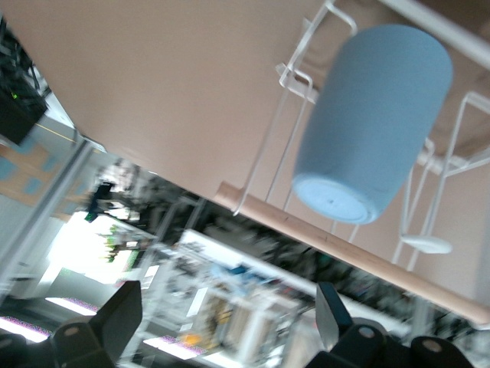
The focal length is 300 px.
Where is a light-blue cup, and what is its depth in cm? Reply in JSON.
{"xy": [371, 127], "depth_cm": 15.7}
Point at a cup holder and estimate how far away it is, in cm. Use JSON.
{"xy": [305, 91], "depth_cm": 32.9}
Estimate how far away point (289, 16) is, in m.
0.257
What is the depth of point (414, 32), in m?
0.169
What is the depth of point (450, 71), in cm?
17.7
